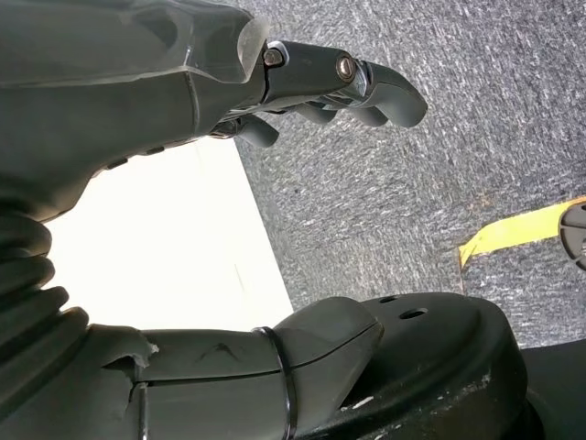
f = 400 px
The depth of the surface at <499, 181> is 38.8 centimeters.
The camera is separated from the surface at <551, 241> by 36.2 centimeters.
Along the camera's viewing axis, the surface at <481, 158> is 39.8 centimeters out.
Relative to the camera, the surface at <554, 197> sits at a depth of 35.1 centimeters.
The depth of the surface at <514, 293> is 40.3 centimeters.
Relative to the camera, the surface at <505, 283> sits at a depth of 40.8 centimeters.
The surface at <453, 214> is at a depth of 43.8 centimeters.
